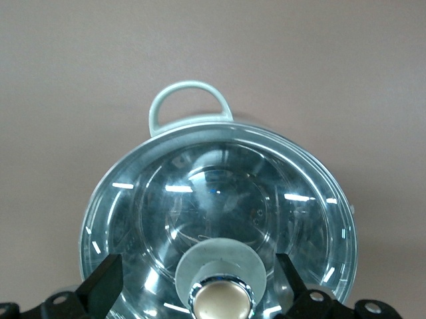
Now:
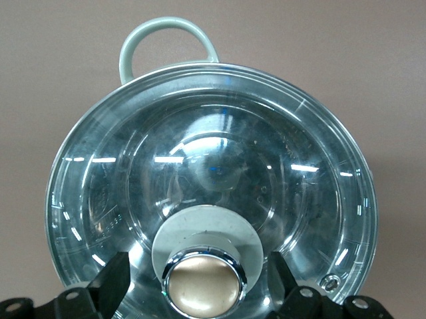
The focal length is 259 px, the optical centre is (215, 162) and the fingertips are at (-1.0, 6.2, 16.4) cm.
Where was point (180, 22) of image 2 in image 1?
[199, 84]
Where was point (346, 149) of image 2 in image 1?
[330, 186]
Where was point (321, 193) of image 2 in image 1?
[310, 220]
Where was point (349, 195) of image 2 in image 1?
[334, 221]
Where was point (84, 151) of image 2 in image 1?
[115, 188]
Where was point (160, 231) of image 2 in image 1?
[183, 258]
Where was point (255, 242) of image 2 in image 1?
[261, 268]
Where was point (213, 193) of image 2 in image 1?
[216, 217]
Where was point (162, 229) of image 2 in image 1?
[185, 257]
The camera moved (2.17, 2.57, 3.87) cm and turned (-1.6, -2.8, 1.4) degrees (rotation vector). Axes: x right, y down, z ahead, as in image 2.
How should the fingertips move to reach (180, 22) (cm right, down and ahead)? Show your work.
Same point in image 1: (199, 84)
Lens distortion: small
Without the rotation = (199, 84) rotated by (1.6, 2.8, -1.4) degrees = (210, 76)
Parallax in y = 76 - 22 = 54 px
Pixels from centre = 76 - 162 = -86 px
Depth = (focal length · move down - pixels from centre · move ahead) / parallax = (259 · 2.57 - (-86) · 3.87) / 54 = (665.63 - (-332.82)) / 54 = 998.45 / 54 = 18.5 cm
Right of the camera = (x - centre x) · depth / focal length = (180 - 215) · 18.5 / 259 = -2.5 cm
Down from the camera = (y - centre y) · depth / focal length = (22 - 162) · 18.5 / 259 = -10.0 cm
Offset = (right, down, depth) - fingertips = (-2.5, -10.0, 18.5) - (-1.0, 6.2, 16.4) = (-1.5, -16.2, 2.1) cm
Between the fingers? no
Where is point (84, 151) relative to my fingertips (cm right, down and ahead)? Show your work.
Same point in image 1: (115, 188)
Lens distortion: small
Without the rotation = (115, 188) rotated by (1.6, 2.8, -1.4) degrees = (130, 183)
Parallax in x = 130 - 84 = 46 px
Pixels from centre = 130 - 215 = -85 px
Depth = (focal length · move right - pixels from centre · move ahead) / parallax = (259 · 2.17 - (-85) · 3.87) / 46 = (562.03 - (-328.95)) / 46 = 890.98 / 46 = 19.4 cm
Right of the camera = (x - centre x) · depth / focal length = (84 - 215) · 19.4 / 259 = -9.8 cm
Down from the camera = (y - centre y) · depth / focal length = (151 - 162) · 19.4 / 259 = -0.8 cm
Offset = (right, down, depth) - fingertips = (-9.8, -0.8, 19.4) - (-1.0, 6.2, 16.4) = (-8.8, -7.0, 3.0) cm
Between the fingers? no
